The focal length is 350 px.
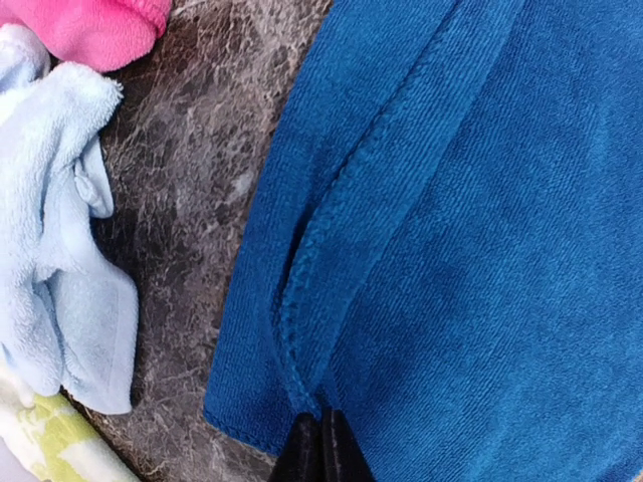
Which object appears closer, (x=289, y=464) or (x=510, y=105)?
(x=289, y=464)

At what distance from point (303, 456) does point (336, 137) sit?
0.084 metres

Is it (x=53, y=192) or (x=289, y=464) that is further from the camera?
(x=53, y=192)

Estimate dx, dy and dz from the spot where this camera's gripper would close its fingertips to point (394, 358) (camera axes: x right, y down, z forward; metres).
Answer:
(0.023, -0.017, 0.010)

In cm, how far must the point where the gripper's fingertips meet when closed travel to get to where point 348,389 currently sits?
1.8

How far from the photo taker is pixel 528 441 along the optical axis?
89 millimetres

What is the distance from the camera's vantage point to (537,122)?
3.31 inches

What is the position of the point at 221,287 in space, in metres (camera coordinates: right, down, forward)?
(-0.034, 0.017, 0.125)

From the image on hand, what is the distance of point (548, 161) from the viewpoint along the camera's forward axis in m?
0.085

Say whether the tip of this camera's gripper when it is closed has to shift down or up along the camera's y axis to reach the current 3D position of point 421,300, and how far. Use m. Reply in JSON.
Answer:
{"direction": "up", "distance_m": 0.036}

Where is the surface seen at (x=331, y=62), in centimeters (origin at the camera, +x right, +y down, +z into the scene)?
(0.5, -5.2, 9.1)

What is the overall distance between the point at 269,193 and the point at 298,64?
4.7cm

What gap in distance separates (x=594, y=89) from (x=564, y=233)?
0.048 m

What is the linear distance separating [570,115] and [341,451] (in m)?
0.113

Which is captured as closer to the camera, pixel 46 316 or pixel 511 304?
pixel 511 304

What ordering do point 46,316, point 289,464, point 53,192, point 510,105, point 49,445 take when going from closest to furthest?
point 289,464
point 510,105
point 53,192
point 46,316
point 49,445

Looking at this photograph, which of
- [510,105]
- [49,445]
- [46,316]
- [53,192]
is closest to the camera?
[510,105]

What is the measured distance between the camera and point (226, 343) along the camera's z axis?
11.2 centimetres

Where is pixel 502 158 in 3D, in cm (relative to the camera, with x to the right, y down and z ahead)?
(5.6, -2.5, 8.9)

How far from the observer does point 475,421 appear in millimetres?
92

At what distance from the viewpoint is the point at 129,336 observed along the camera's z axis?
14.0 centimetres

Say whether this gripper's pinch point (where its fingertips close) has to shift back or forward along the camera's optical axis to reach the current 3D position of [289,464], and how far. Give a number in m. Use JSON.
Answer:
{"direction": "back", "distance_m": 0.028}

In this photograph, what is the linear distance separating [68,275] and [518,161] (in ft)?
0.668

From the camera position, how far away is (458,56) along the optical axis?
0.275 ft

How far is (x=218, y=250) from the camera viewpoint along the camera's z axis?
0.124 meters

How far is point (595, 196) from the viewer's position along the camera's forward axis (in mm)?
81

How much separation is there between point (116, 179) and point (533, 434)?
196mm
